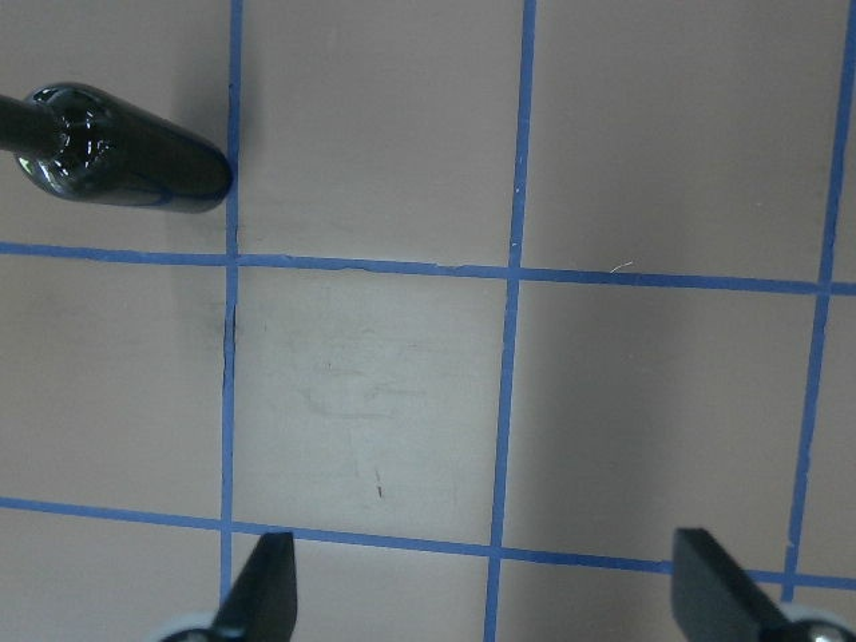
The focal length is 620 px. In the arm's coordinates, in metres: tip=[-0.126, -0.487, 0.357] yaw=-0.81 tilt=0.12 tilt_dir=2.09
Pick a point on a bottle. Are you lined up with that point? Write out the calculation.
Bottle: pixel (90, 147)
Spot straight below the gripper: (496, 358)
Gap right in the picture ≈ -0.233 m
Gap up in the picture ≈ 0.146 m
Picture right, in the arm's axes = (cos(yaw), sin(yaw)) = (cos(-0.81), sin(-0.81)) = (0.689, -0.724)
Picture up, in the arm's axes = (-sin(yaw), cos(yaw)) = (0.724, 0.689)
Move = gap right · picture right + gap up · picture up = -0.233 · (0.689, -0.724) + 0.146 · (0.724, 0.689) = (-0.055, 0.269) m
New position = tip + move = (-0.126, -0.487) + (-0.055, 0.269) = (-0.181, -0.218) m
Length of the move = √((-0.055)² + 0.269²) = 0.275 m
Lined up (within 0.02 m)? 0.275 ≥ 0.02, so no
